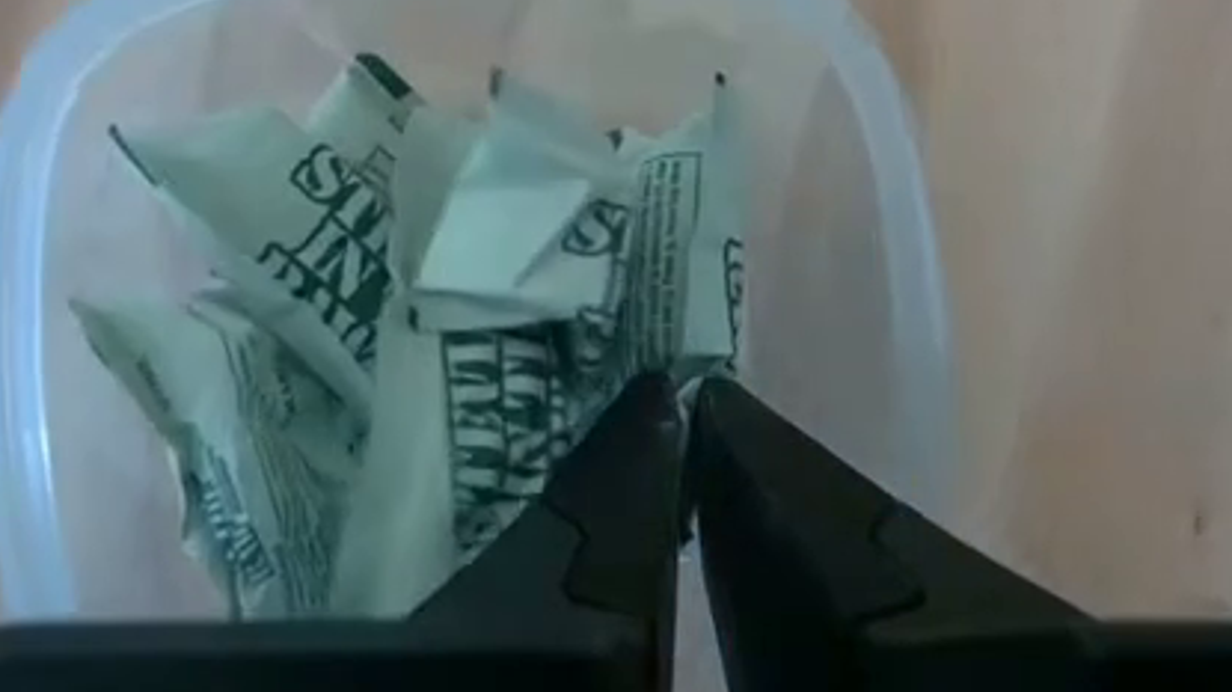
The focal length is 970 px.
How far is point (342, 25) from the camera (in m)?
0.13
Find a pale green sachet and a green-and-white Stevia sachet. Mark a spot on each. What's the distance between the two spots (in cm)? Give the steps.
Pale green sachet: pixel (197, 396), depth ≈ 11.0 cm
Green-and-white Stevia sachet: pixel (357, 120), depth ≈ 11.8 cm
Offset in the image plane ≈ 3.7 cm
Depth offset = 11.8 − 11.0 = 0.8 cm
Straight-line distance = √(offset in the image plane² + depth offset²) = √(3.7² + 0.8²) = 3.8 cm
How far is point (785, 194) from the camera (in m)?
0.14
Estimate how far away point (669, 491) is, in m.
0.08
